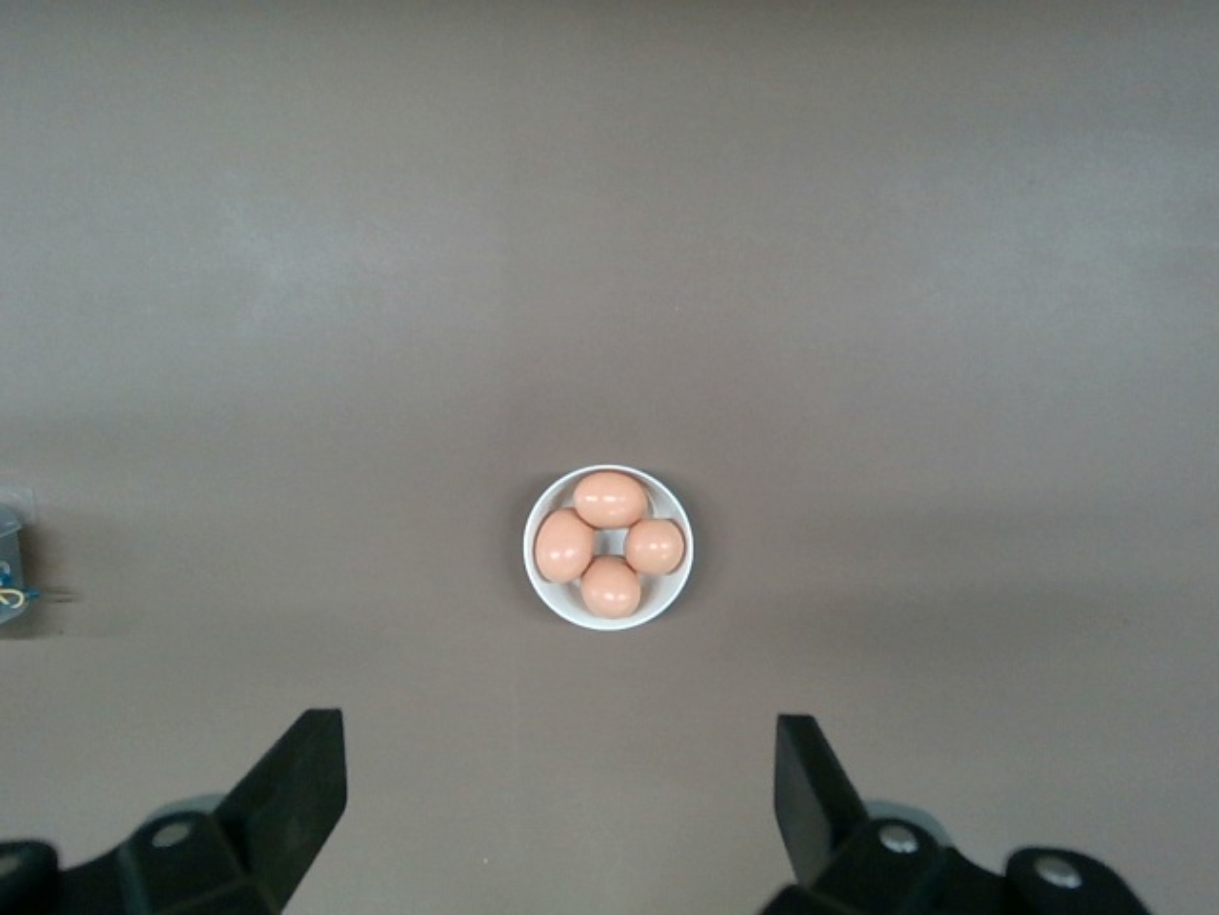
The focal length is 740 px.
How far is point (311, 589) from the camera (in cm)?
58.0
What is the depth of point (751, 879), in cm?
60.3
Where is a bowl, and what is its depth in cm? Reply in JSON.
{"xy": [661, 589], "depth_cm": 53.5}
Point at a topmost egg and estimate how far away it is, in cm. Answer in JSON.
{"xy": [612, 500], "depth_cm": 51.1}
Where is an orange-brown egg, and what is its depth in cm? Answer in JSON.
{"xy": [564, 538], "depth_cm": 51.5}
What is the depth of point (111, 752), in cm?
60.0
